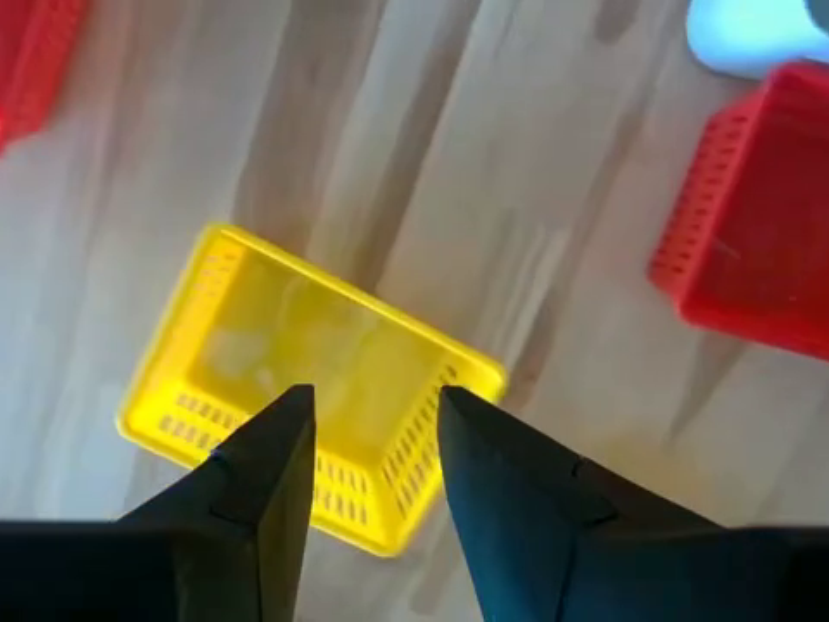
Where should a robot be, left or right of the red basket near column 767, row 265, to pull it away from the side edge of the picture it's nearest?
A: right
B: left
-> B
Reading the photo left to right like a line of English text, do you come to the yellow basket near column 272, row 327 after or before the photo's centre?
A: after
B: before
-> B
